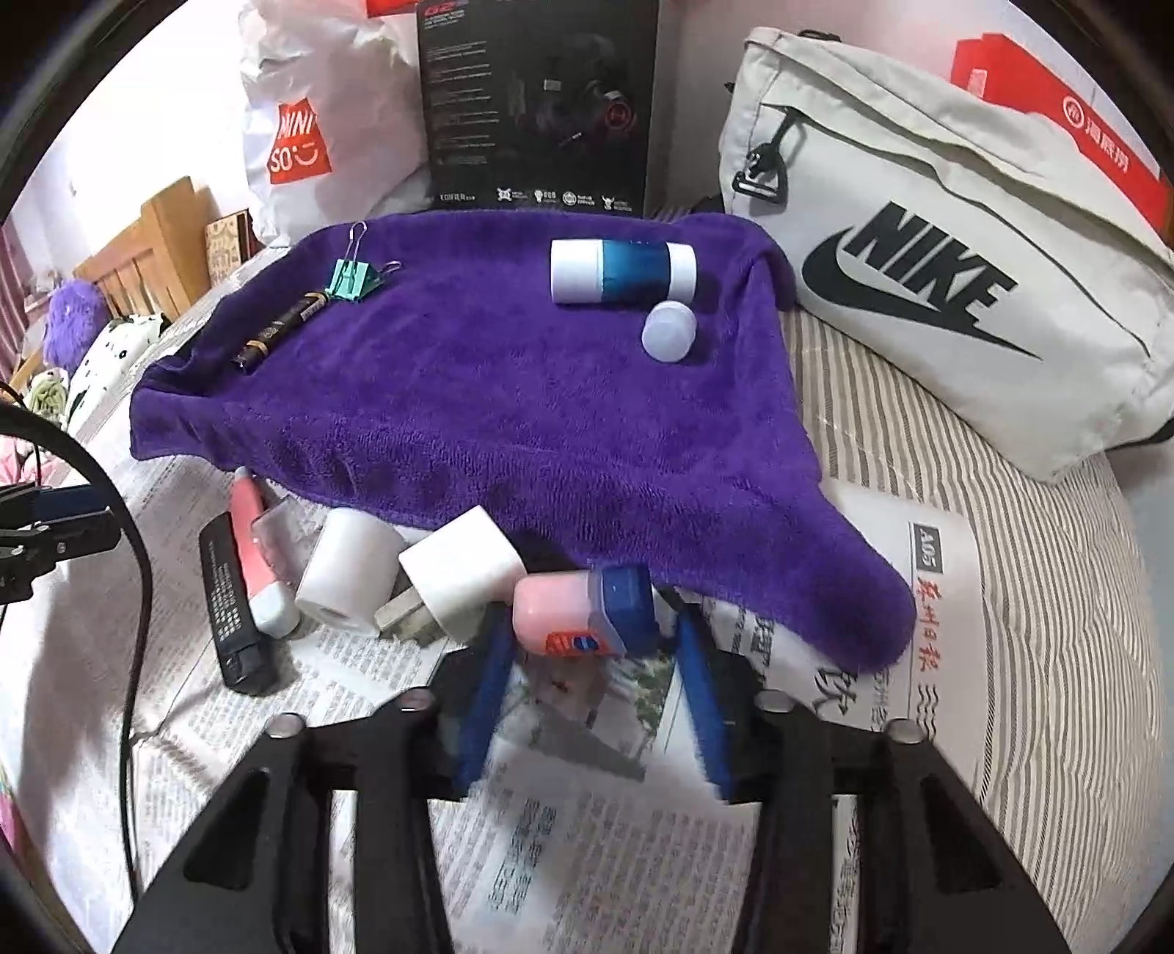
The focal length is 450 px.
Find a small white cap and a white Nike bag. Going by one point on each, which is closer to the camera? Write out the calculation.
Small white cap: at (668, 332), depth ≈ 18.8 cm
White Nike bag: at (946, 243), depth ≈ 15.0 cm
Compare the depths: 15.0 < 18.8
Closer: white Nike bag
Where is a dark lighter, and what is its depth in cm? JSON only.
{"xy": [279, 331], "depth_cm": 21.5}
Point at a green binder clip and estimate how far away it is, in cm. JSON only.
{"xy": [345, 282], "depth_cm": 24.2}
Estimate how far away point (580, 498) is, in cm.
12.0
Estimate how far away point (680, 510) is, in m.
0.116
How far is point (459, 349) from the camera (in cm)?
20.6
